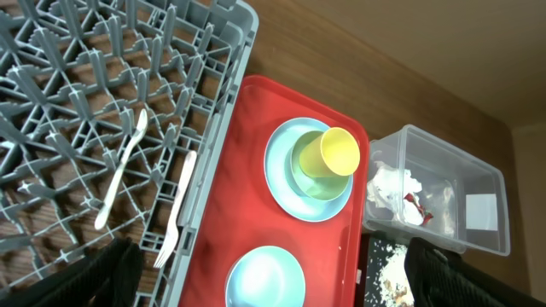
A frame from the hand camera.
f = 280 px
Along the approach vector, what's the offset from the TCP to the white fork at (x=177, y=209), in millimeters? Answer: Looking down the gripper's axis, the fingertips are behind the white fork at (x=177, y=209) by 225 millimeters.
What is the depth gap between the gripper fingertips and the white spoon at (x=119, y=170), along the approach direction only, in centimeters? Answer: Projected onto the approach axis, the distance from the fingertips to the white spoon at (x=119, y=170) comes to 23 centimeters.
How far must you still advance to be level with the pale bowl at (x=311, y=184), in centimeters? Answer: Ignoring sideways offset, the pale bowl at (x=311, y=184) is ahead of the fingertips along the approach axis by 34 centimeters.
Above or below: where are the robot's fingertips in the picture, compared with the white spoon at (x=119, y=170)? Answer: The robot's fingertips appear below the white spoon at (x=119, y=170) in the picture.
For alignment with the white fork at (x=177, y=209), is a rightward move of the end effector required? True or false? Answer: false
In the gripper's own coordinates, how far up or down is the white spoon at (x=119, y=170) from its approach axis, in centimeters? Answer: In the tool frame, the vertical correction needed to align with the white spoon at (x=119, y=170) is 10 centimeters down.
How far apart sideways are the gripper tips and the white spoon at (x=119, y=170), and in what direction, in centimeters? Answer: The side-to-side move that centers the gripper on the white spoon at (x=119, y=170) is 19 centimeters left.
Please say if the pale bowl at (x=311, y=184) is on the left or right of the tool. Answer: Relative to the end effector, the pale bowl at (x=311, y=184) falls on the right.
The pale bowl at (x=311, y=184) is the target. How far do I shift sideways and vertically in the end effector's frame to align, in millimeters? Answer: To center the pale bowl at (x=311, y=184) on the tool axis, the gripper moves 67 millimeters right and 190 millimeters down.
